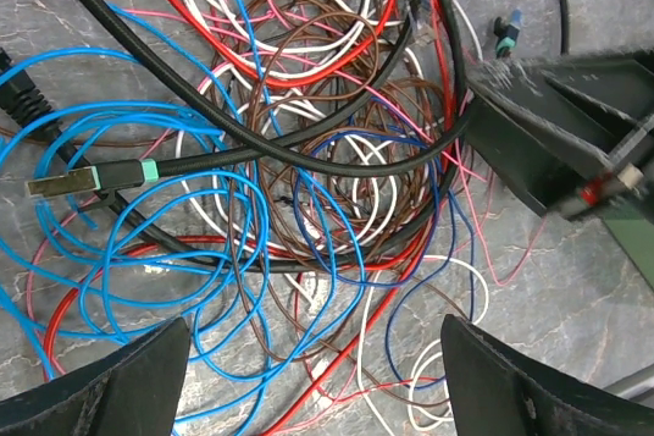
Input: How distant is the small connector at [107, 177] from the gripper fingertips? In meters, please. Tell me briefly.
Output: The distance from the fingertips to the small connector at [107, 177] is 0.090 meters.
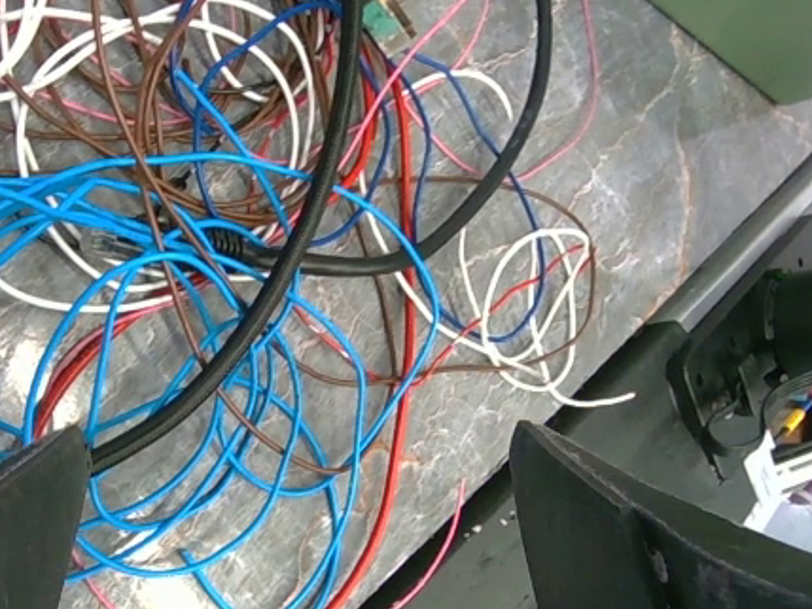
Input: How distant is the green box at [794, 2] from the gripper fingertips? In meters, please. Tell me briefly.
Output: The distance from the fingertips to the green box at [794, 2] is 0.380 meters.
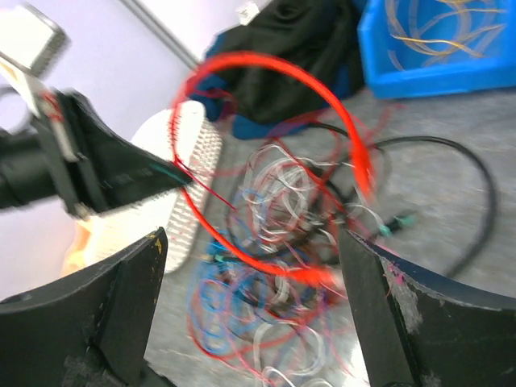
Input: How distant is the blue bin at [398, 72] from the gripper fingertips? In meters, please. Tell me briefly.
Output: The distance from the fingertips to the blue bin at [398, 72] is 0.342 meters.
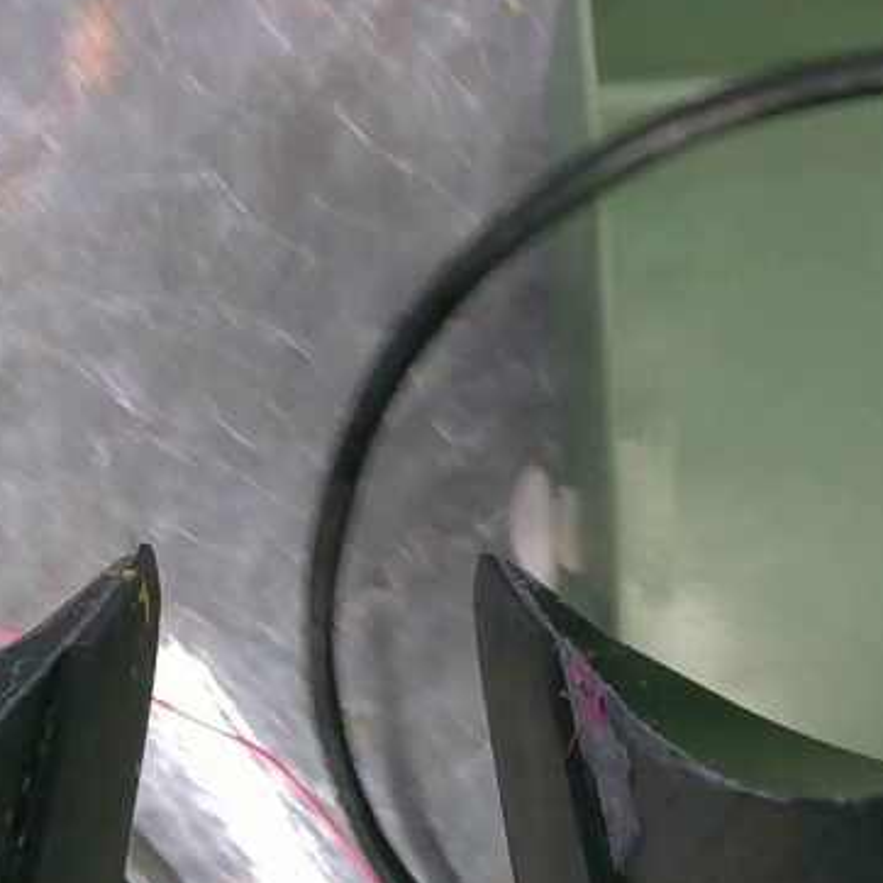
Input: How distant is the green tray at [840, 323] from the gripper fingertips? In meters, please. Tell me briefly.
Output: The distance from the fingertips to the green tray at [840, 323] is 0.122 meters.
